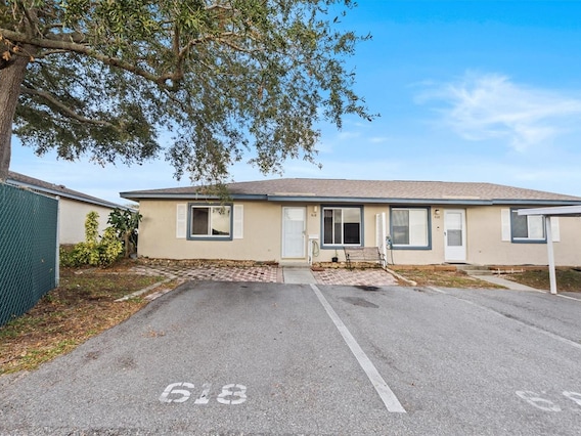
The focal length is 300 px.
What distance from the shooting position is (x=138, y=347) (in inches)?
140

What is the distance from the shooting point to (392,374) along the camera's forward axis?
3097mm

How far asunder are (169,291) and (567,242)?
15.0m

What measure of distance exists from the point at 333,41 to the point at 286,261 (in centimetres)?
807

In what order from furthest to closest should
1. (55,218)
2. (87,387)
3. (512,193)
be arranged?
(512,193), (55,218), (87,387)

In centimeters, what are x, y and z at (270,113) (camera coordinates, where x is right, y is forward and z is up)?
(-42, 625, 217)

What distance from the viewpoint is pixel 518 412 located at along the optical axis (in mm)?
2481

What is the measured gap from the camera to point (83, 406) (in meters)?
2.27

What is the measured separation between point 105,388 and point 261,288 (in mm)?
5160

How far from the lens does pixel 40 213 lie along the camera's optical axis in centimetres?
523

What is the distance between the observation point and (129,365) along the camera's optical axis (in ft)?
9.97

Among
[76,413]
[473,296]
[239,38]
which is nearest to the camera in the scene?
[76,413]

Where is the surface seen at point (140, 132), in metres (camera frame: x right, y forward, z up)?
(-4.62, 9.20, 2.63)

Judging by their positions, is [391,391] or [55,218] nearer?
[391,391]

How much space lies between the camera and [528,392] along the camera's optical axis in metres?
2.83

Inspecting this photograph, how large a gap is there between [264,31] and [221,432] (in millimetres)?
4700

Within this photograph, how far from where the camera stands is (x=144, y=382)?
8.87 ft

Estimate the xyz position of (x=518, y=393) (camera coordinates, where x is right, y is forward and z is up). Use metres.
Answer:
(2.08, 2.80, -1.60)

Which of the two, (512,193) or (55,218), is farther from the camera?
(512,193)

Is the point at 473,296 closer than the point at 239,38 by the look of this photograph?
No

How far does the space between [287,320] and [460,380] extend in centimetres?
253

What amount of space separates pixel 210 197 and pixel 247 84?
5.75m

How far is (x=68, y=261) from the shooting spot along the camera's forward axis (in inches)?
388
